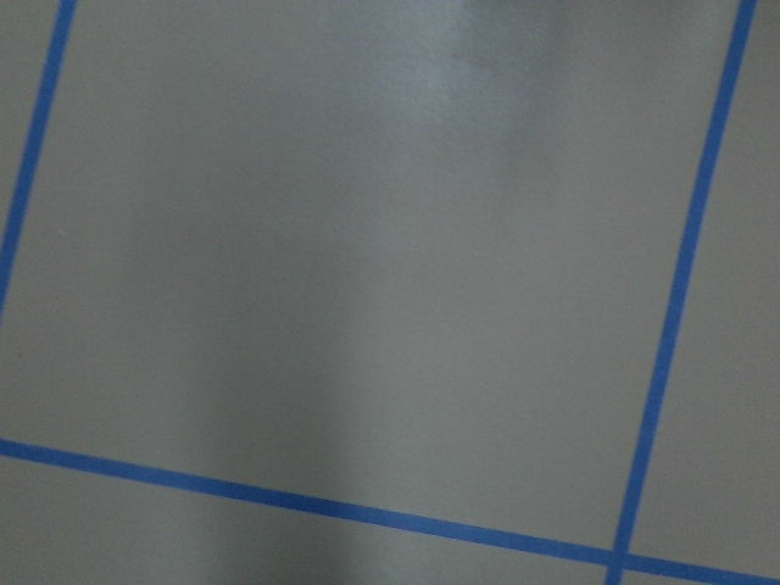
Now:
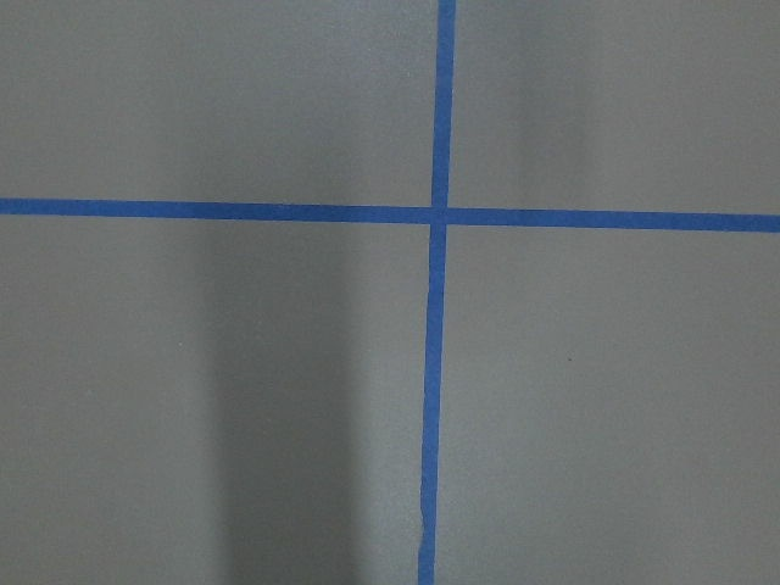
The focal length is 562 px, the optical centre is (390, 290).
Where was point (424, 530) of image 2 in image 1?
out of view
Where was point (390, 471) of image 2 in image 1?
out of view
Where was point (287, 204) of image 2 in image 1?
[476, 526]
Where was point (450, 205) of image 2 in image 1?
[635, 552]
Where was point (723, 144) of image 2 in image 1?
out of view
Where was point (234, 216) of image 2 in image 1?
[421, 530]
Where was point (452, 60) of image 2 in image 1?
[659, 416]
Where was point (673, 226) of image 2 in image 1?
out of view
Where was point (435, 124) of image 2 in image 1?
[633, 474]
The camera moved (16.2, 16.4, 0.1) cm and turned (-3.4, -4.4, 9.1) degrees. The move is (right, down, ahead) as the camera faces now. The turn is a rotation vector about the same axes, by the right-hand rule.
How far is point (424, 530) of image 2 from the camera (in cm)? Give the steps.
In image 1: out of view, so can't triangulate
Depth by eye ≈ 35.4 cm
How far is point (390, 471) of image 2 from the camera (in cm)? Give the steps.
In image 1: out of view, so can't triangulate
Depth by eye ≈ 35.2 cm
